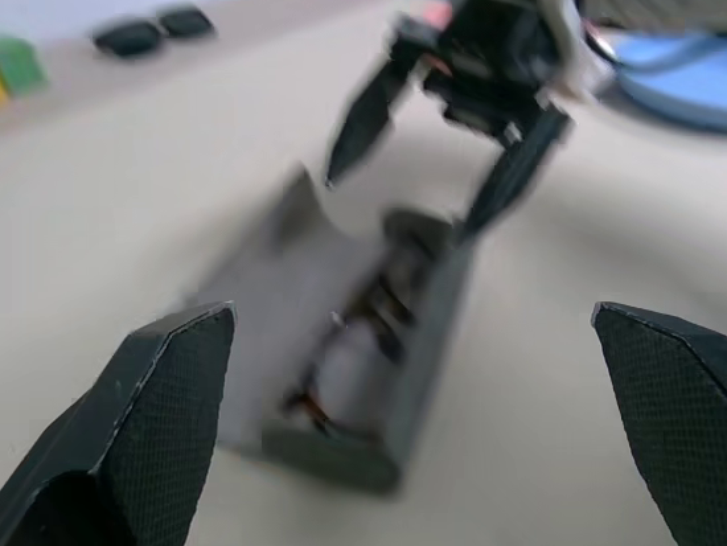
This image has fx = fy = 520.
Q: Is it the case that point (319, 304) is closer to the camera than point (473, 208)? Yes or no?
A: No.
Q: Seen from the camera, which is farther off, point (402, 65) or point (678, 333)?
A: Point (402, 65).
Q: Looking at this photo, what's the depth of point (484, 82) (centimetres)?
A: Roughly 24.5 centimetres.
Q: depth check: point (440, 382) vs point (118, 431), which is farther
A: Point (440, 382).
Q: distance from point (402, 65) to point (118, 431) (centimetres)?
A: Roughly 24.1 centimetres.
